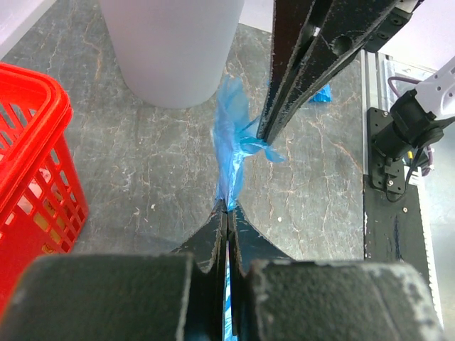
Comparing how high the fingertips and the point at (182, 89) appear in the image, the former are lower.
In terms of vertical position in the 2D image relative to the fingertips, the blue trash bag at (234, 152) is further up.
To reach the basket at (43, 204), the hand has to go left.
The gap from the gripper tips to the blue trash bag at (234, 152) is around 30 millimeters.
